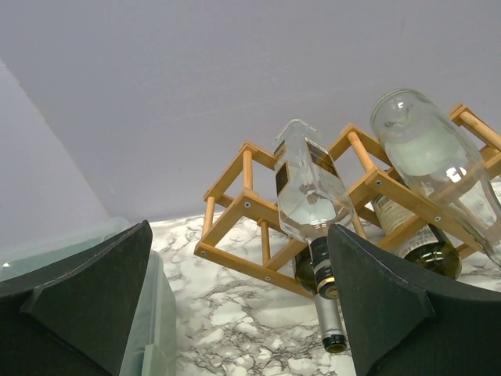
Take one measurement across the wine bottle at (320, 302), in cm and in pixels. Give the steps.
Physical span ≈ 13.6 cm
Edge pixels: (300, 252), (341, 351)
Span in pixels = √((341 - 300)² + (351 - 252)²) = 107 px
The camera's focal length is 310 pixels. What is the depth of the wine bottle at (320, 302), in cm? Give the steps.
Distance from the camera = focal length × physical span / span in pixels = 310 × 13.6 / 107 = 39.4 cm
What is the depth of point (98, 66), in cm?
53.1
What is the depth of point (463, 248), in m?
0.430
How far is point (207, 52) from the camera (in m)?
0.514
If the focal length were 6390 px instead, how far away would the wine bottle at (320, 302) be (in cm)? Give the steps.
Distance from the camera = focal length × physical span / span in pixels = 6390 × 13.6 / 107 = 812.2 cm
